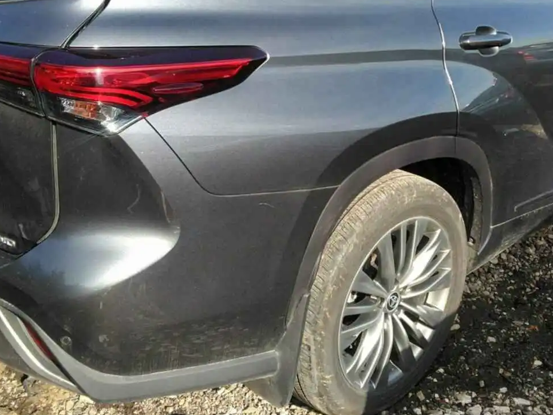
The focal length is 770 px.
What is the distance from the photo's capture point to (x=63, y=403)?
271 cm

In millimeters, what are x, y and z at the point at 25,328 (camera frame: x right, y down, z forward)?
(-635, 302, 1989)

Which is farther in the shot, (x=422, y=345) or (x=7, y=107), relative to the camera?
(x=422, y=345)

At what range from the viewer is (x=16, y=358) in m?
2.07

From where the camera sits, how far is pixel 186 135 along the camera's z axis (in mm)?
1838

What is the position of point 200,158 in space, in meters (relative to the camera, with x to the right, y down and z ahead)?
(-0.18, -0.12, 1.86)

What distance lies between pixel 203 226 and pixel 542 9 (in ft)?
5.47

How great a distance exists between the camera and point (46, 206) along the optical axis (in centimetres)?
189

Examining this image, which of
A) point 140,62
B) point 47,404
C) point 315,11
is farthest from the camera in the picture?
point 47,404

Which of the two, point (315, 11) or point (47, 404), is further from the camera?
point (47, 404)

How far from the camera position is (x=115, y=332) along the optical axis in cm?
194

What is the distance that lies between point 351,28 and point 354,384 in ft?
3.75

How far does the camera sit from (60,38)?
1774mm

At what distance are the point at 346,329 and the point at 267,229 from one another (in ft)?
1.93

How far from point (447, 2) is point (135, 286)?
1374 millimetres

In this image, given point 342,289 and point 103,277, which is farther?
point 342,289

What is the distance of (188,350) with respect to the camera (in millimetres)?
2063

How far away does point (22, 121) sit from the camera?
1.83 meters

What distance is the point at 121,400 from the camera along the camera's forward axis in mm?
2075

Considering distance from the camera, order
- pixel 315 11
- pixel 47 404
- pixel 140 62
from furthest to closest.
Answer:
pixel 47 404 > pixel 315 11 > pixel 140 62

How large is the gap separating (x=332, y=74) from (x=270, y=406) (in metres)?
1.27

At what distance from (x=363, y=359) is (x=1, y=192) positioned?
127 cm

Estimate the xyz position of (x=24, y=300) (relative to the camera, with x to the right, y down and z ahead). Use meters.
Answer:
(-0.62, 0.23, 1.94)
